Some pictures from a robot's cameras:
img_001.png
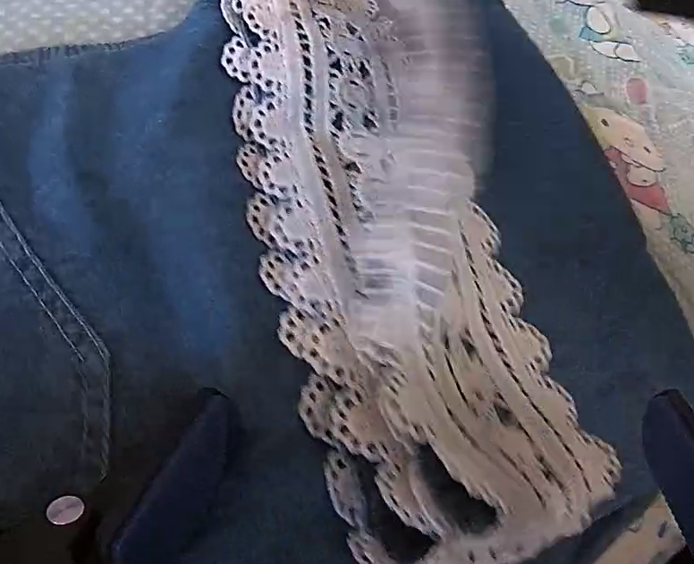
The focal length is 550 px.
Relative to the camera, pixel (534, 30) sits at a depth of 0.31 m.
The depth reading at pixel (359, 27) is 0.18 m.
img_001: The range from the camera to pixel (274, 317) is 0.13 m.
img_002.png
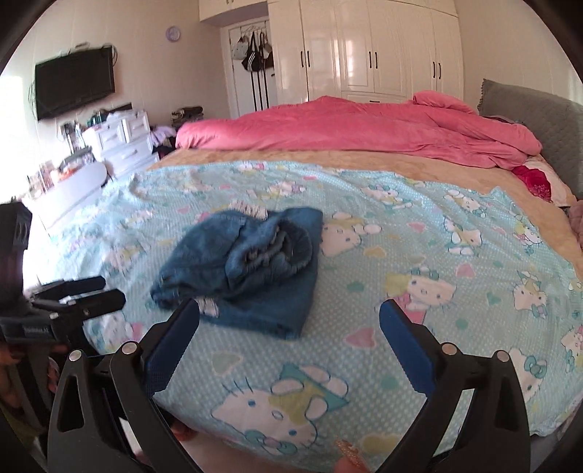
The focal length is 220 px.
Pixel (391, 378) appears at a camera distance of 0.16 m.
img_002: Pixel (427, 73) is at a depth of 1.67 m.
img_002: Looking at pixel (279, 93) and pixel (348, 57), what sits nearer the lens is pixel (348, 57).
